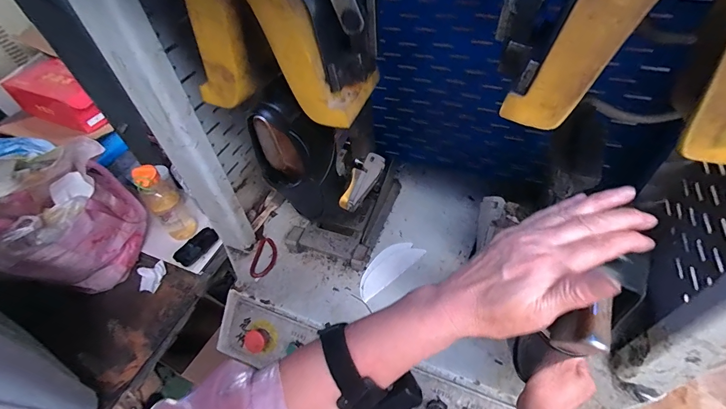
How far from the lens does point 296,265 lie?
681 millimetres

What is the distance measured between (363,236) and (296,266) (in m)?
0.145

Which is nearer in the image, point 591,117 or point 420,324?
point 420,324

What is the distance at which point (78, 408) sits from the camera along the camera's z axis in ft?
1.981

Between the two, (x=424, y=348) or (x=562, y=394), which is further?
(x=562, y=394)

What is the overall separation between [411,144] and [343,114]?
46.8 centimetres

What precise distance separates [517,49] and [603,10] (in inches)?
2.85

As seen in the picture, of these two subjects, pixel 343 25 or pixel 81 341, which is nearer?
pixel 343 25

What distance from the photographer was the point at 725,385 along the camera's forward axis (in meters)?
0.645

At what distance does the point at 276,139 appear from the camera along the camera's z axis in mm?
412

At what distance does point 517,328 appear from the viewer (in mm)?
251

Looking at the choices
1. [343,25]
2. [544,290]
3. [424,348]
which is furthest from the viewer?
[343,25]

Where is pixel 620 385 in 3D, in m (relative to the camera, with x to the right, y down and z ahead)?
(0.375, 0.264, 0.502)

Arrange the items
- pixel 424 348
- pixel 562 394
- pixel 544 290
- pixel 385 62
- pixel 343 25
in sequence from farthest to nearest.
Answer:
pixel 385 62
pixel 562 394
pixel 343 25
pixel 424 348
pixel 544 290

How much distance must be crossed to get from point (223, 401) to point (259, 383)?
0.030 m

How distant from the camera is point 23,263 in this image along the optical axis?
622 millimetres

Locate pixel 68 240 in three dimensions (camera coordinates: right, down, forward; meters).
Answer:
(-0.557, 0.069, 0.652)

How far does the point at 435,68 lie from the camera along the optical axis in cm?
68.1

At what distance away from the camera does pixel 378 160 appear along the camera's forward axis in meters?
0.556

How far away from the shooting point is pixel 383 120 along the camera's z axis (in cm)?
79.3

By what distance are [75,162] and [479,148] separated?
911 mm

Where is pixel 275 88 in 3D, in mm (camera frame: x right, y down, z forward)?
(-104, -137, 409)

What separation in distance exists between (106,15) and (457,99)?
0.586m
